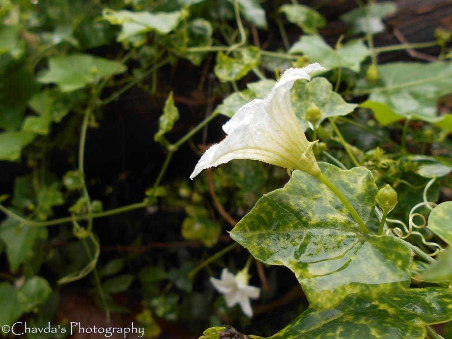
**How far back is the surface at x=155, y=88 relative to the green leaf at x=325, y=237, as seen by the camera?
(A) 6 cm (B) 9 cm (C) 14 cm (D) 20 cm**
C

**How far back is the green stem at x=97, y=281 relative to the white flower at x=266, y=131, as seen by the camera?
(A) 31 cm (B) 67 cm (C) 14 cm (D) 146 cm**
C

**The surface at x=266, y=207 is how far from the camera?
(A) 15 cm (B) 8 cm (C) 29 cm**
A

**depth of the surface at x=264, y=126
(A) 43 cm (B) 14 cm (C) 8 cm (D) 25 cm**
B

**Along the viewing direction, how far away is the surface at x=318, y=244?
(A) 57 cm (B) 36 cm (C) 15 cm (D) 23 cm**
C

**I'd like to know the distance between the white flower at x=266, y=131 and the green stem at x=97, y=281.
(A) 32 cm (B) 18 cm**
B

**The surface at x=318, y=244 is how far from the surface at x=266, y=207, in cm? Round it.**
2 cm.

